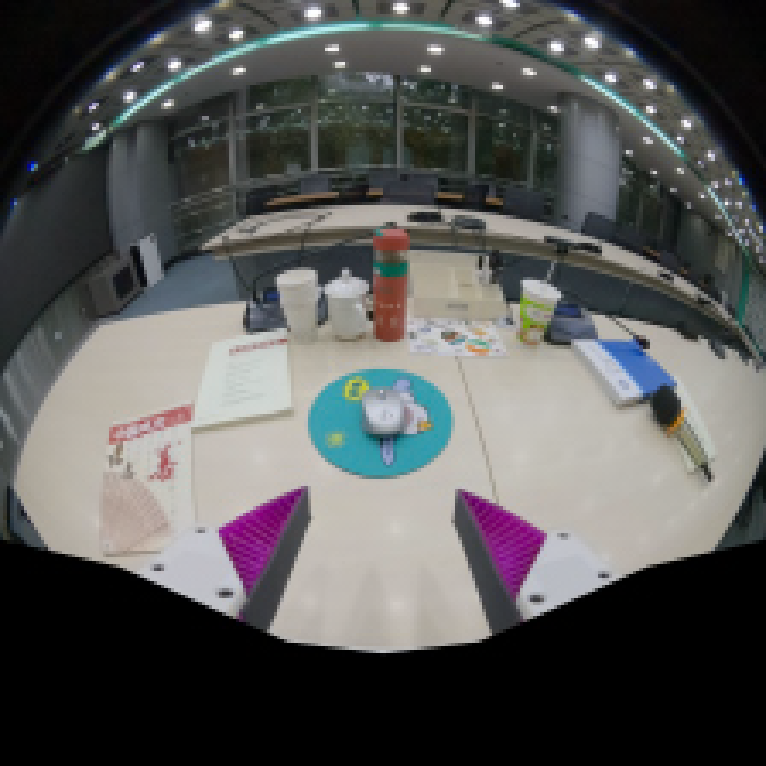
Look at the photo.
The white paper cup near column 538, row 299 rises 13.6 centimetres from the table.
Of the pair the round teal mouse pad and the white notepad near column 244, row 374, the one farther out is the white notepad.
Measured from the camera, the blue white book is 51.8 centimetres away.
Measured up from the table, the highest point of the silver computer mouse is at 3.8 centimetres.
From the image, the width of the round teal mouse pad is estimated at 21.4 centimetres.
